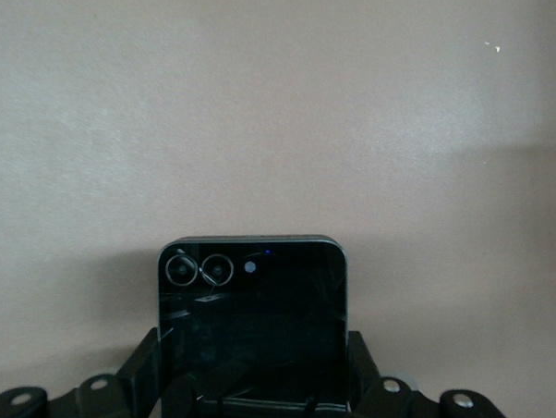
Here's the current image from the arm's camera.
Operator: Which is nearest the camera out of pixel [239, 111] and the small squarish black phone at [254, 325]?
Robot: small squarish black phone at [254, 325]
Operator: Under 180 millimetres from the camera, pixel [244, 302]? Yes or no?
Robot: yes
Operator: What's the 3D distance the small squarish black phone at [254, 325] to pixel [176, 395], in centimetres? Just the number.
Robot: 3.8
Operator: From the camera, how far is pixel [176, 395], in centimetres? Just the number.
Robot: 12.9
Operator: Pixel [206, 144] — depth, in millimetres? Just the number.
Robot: 175
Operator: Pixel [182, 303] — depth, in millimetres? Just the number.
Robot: 130
